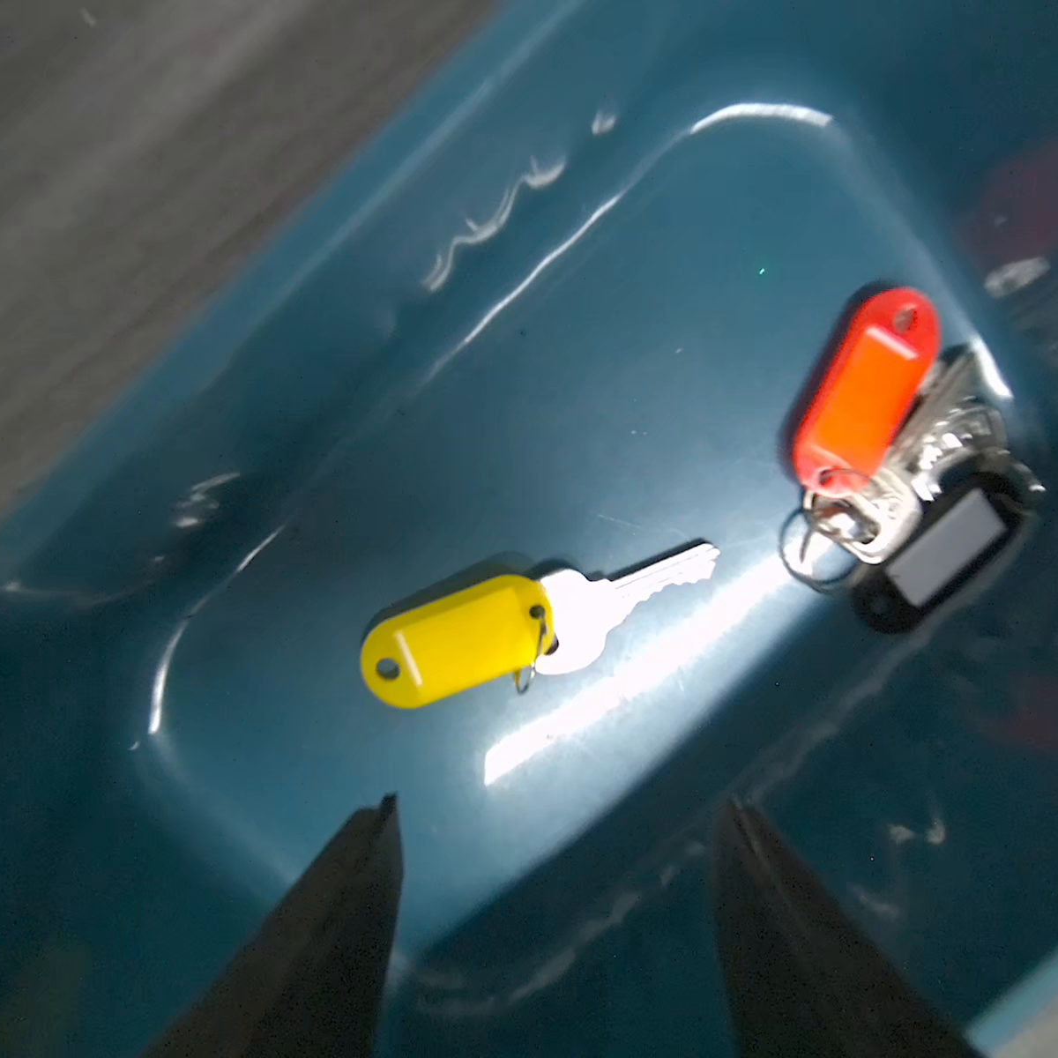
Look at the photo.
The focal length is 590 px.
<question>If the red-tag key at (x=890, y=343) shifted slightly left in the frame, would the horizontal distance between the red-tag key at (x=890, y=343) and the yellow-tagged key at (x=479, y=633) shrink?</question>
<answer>yes</answer>
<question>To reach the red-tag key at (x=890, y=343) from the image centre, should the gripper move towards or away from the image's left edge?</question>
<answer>away from</answer>
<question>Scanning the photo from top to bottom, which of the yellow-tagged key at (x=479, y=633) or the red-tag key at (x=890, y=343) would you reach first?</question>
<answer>the red-tag key</answer>
